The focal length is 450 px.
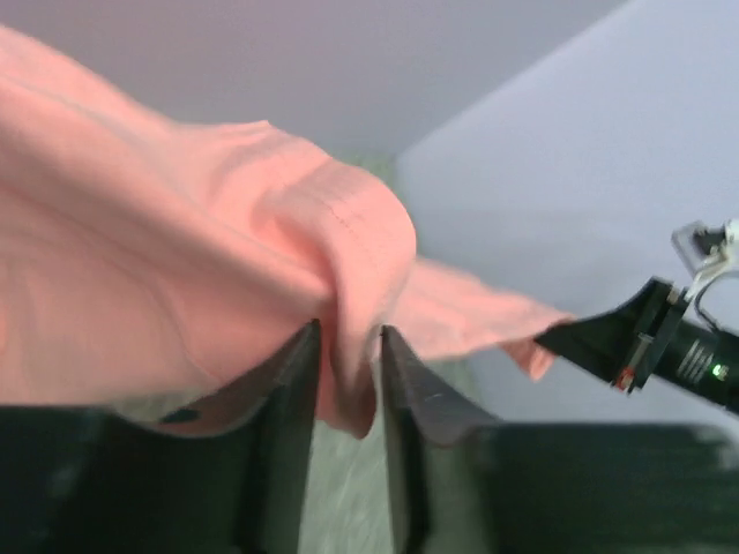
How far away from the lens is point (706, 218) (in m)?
0.600

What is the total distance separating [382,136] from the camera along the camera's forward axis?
0.761 metres

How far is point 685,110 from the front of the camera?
597 millimetres

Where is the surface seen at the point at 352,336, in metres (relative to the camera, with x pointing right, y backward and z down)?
(-0.005, -0.142, 0.018)

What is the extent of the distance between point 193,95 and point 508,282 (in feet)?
1.852

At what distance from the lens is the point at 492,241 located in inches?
31.16

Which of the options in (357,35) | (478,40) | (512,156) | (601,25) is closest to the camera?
(357,35)

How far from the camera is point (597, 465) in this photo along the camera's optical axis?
0.031 metres

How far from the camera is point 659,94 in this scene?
2.008ft

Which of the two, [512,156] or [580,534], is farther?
[512,156]

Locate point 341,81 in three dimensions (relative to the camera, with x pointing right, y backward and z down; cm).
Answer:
(-3.3, -55.9, -24.7)

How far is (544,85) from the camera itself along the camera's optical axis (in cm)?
70.3

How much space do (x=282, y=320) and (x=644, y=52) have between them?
2.275ft

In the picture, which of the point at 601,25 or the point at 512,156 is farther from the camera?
the point at 512,156

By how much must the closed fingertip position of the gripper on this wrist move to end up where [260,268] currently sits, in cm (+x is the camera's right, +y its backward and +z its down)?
(-3.0, -0.3, -2.2)

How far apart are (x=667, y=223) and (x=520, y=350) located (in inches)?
13.87

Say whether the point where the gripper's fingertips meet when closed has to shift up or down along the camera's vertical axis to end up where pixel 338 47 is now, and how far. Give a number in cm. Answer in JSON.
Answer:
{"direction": "up", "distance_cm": 27.2}

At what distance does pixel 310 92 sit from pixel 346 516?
0.504 metres

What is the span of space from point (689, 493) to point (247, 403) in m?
0.068

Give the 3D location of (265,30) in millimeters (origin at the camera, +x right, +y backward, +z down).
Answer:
(-98, -427, -238)

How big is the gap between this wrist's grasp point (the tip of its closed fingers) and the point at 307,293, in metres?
0.019

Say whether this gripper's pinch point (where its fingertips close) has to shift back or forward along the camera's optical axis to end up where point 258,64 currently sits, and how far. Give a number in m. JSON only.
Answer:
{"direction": "forward", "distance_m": 0.320}

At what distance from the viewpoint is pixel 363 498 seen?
534 mm

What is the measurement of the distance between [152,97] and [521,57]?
0.512 m

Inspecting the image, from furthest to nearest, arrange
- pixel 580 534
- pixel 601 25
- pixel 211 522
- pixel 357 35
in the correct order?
pixel 601 25
pixel 357 35
pixel 211 522
pixel 580 534

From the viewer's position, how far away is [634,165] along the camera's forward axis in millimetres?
642
